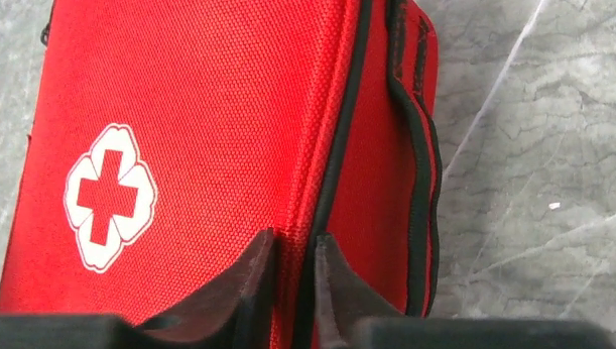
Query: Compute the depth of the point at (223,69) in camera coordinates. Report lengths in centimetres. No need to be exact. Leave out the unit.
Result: 16
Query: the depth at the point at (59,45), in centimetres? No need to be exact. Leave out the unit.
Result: 24
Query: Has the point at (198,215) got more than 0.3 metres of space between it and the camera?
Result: Nope.
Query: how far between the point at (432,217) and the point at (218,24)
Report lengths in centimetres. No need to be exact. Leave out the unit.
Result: 12
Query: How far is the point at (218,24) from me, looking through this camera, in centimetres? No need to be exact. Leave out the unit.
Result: 17
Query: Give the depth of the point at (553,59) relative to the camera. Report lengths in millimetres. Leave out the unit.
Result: 193
